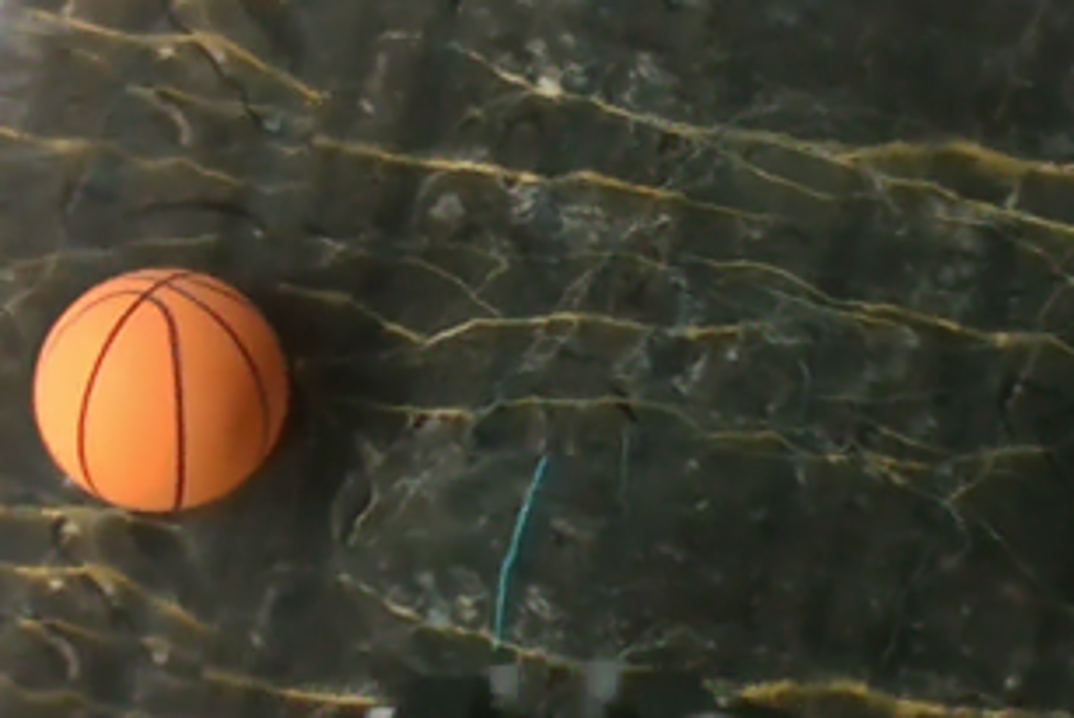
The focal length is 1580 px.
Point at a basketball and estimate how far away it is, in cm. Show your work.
Position in the image: (159, 394)
Edges: (72, 478), (248, 303)
Size in the image = sqrt((248 - 72)^2 + (478 - 303)^2) = 248 px
Actual size: about 5.8 cm
Distance = focal length * actual size / size in the image = 1580 * 5.8 / 248 = 37.0 cm
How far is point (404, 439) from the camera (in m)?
0.425
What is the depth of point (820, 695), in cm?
42.1
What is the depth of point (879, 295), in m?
0.421
